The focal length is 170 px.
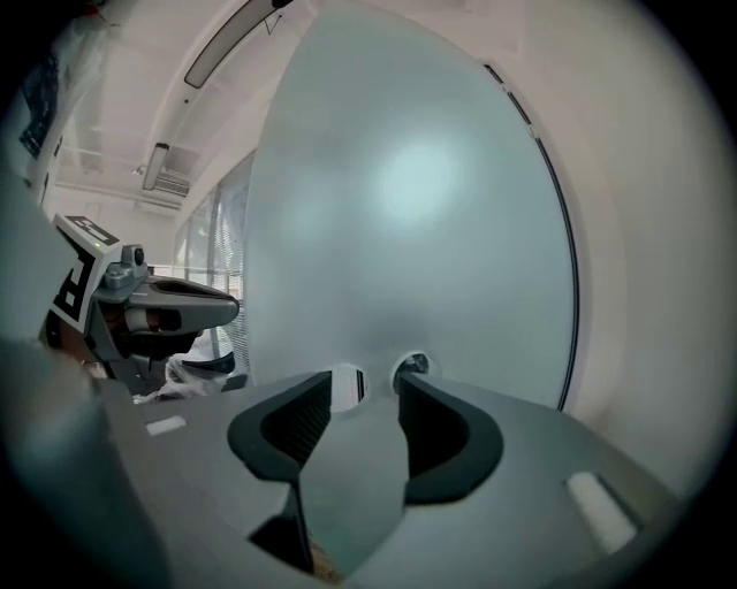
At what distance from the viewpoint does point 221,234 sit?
115.6cm

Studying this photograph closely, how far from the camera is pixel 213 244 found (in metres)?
1.229

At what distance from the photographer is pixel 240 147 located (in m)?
1.077
